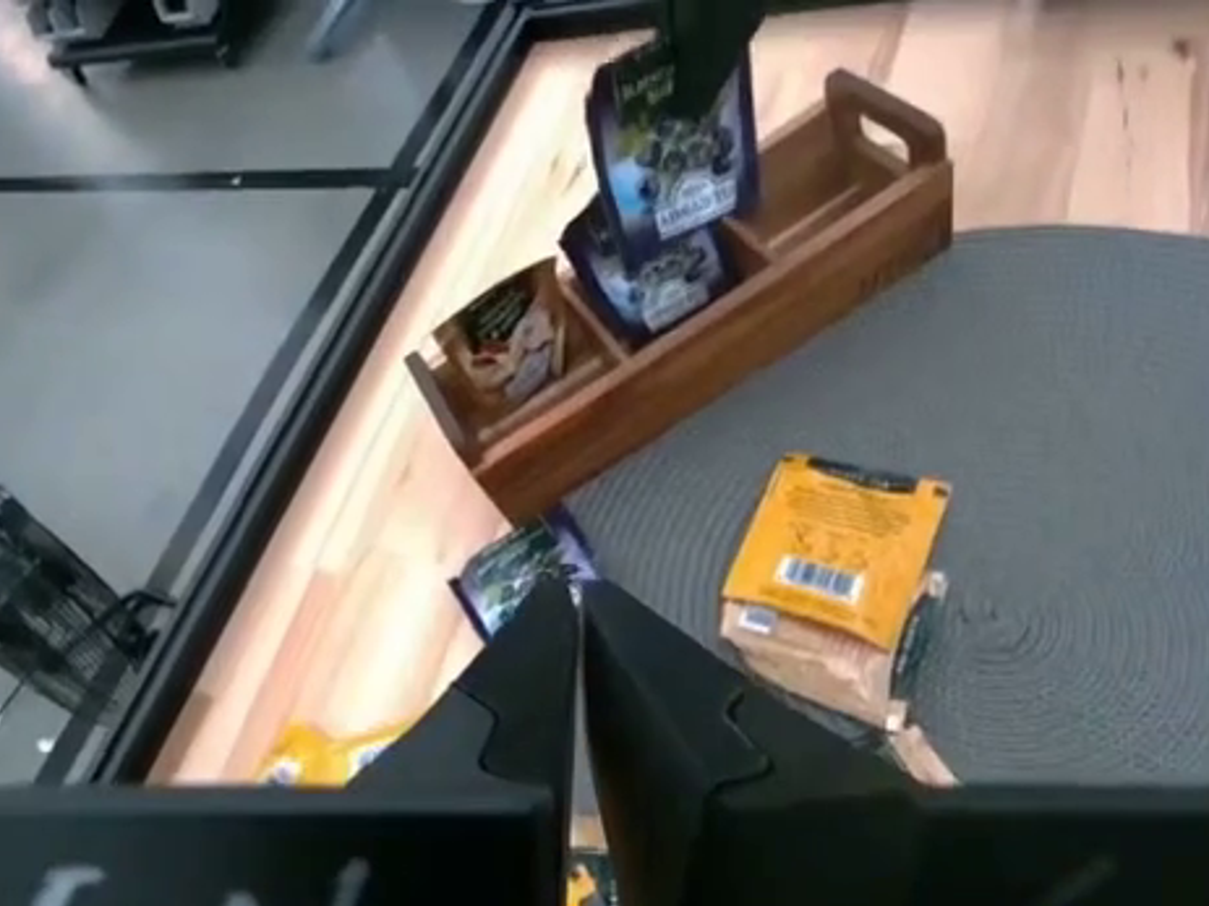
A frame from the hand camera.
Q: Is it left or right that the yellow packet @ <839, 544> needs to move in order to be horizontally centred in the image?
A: left
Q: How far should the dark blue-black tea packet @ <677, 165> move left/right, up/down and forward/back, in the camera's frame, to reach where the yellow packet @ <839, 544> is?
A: right by 0.070 metres, down by 0.133 metres and forward by 0.037 metres
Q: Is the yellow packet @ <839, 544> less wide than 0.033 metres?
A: nope
